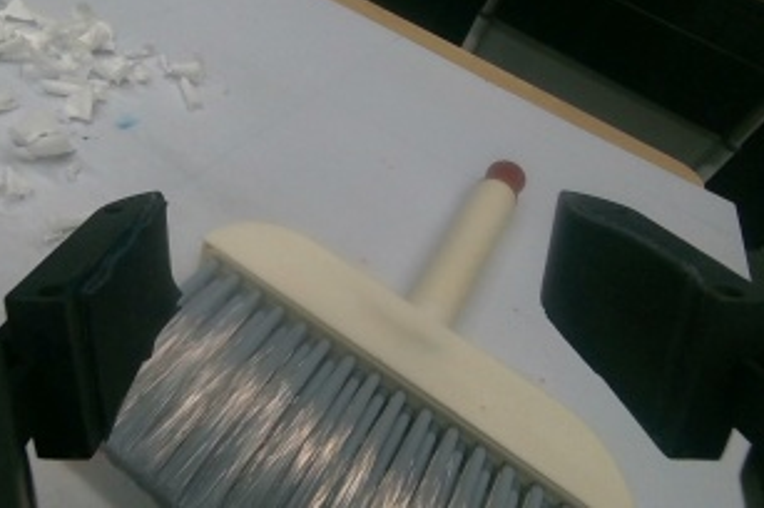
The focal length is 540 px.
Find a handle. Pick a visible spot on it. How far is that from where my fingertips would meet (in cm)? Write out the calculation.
Where the fingertips would meet: at (357, 250), depth: about 11.2 cm
Handle: at (439, 295), depth: about 23.6 cm
Ahead = object depth - fingertip depth = 23.6 - 11.2 = 12.4 cm
Right of the fingertips: about 4.6 cm
Down from the fingertips: about 2.9 cm
Distance = sqrt(ahead^2 + right^2 + down^2) = sqrt(12.4^2 + 4.6^2 + 2.9^2) = 13.5 cm
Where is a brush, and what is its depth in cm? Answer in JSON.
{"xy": [314, 399], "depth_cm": 17.9}
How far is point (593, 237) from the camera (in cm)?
8.6
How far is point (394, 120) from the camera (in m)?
0.34
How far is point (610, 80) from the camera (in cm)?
152.7
